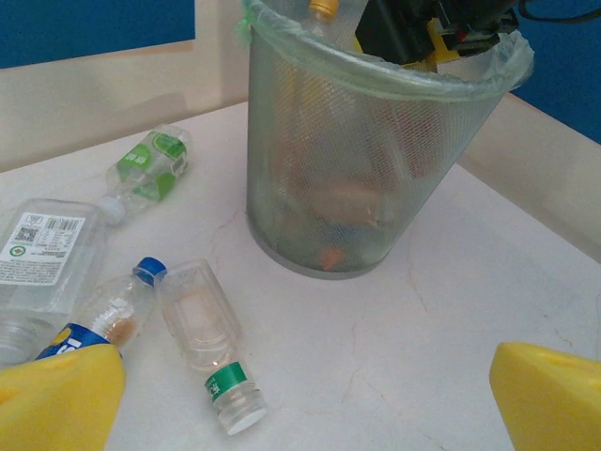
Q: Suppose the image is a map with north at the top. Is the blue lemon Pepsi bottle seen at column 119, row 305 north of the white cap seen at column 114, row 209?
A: no
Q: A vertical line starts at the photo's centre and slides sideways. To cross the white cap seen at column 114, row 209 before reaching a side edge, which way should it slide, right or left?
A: left
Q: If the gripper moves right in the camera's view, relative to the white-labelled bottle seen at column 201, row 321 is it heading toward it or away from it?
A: away from it
